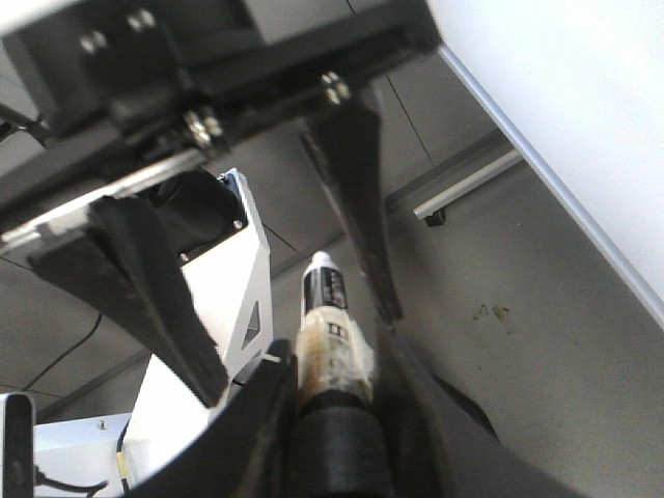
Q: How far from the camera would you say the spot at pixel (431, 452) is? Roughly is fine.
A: Estimated at 70 mm.
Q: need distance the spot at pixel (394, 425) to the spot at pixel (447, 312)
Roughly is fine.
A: Roughly 1116 mm.
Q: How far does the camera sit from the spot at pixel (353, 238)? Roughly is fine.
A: Depth: 173 mm.
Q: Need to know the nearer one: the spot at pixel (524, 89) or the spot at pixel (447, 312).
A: the spot at pixel (524, 89)
